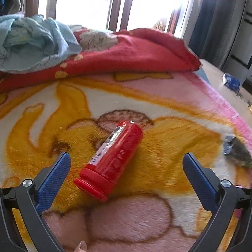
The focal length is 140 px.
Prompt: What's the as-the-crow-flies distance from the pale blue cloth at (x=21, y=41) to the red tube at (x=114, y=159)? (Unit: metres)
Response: Approximately 0.306 metres.

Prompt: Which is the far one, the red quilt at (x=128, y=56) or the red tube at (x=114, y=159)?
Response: The red quilt.

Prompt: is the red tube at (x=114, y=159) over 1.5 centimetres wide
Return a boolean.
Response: True

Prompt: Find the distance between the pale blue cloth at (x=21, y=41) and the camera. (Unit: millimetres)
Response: Approximately 204 millimetres.

